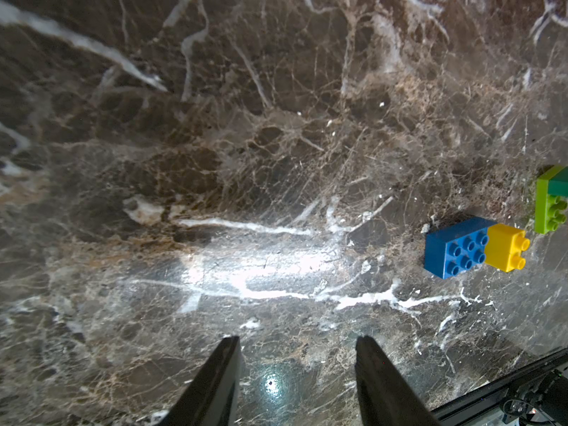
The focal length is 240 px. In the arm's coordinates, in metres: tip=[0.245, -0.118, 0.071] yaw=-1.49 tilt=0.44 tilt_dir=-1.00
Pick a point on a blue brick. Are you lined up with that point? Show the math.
Blue brick: pixel (453, 247)
Where the gripper would land: (258, 273)
Offset right in the picture: about 0.149 m
Offset up in the picture: about 0.000 m
Picture right, in the arm's axes = (cos(yaw), sin(yaw)) = (cos(-1.49), sin(-1.49)) = (0.081, -0.997)
Picture up, in the arm's axes = (-sin(yaw), cos(yaw)) = (0.997, 0.081)
Move = offset right * picture right + offset up * picture up = 0.149 * (0.081, -0.997) + 0.000 * (0.997, 0.081) = (0.012, -0.149) m
Goal = tip + move = (0.245, -0.118) + (0.012, -0.149) = (0.257, -0.267) m
Length of the move = sqrt(0.012^2 + (-0.149)^2) = 0.149 m
Lined up (within 0.02 m)? 0.149 >= 0.02, so no
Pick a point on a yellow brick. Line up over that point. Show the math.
Yellow brick: pixel (505, 247)
Where the gripper would land: (258, 273)
Offset right in the picture: about 0.193 m
Offset up in the picture: about -0.002 m
Picture right, in the arm's axes = (cos(yaw), sin(yaw)) = (cos(-1.49), sin(-1.49)) = (0.081, -0.997)
Picture up, in the arm's axes = (-sin(yaw), cos(yaw)) = (0.997, 0.081)
Move = offset right * picture right + offset up * picture up = 0.193 * (0.081, -0.997) + (-0.002) * (0.997, 0.081) = (0.014, -0.193) m
Goal = tip + move = (0.245, -0.118) + (0.014, -0.193) = (0.259, -0.311) m
Length of the move = sqrt(0.014^2 + (-0.193)^2) = 0.194 m
Lined up before the move (within 0.02 m)? 0.194 >= 0.02, so no
